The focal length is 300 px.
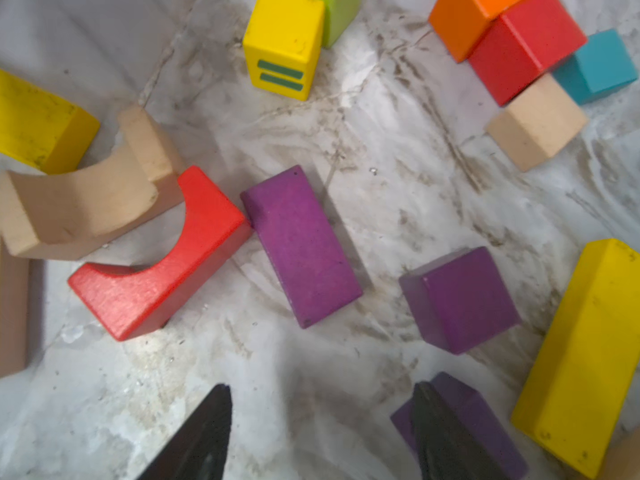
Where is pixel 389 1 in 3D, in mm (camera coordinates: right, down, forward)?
(38, -121, 159)

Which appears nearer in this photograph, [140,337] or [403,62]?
[140,337]

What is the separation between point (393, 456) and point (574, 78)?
0.19 m

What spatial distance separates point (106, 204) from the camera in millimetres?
125

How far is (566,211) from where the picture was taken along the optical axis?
0.15 meters

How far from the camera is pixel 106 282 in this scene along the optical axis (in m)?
0.10

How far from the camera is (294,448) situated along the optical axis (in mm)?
128

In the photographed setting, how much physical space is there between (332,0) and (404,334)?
0.14 m

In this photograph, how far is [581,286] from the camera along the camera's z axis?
0.14 metres

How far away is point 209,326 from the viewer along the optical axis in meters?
0.13

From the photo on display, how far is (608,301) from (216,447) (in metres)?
0.16

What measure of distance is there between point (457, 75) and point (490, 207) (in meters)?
0.07

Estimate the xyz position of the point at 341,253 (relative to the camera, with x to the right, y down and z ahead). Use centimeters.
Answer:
(0.9, 0.5, 12.6)

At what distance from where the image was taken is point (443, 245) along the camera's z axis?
14.4cm

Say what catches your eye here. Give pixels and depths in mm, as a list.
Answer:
- cube [462,299]: 111 mm
- bar [302,246]: 125 mm

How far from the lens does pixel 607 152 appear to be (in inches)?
6.14

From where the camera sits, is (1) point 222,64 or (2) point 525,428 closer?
(2) point 525,428
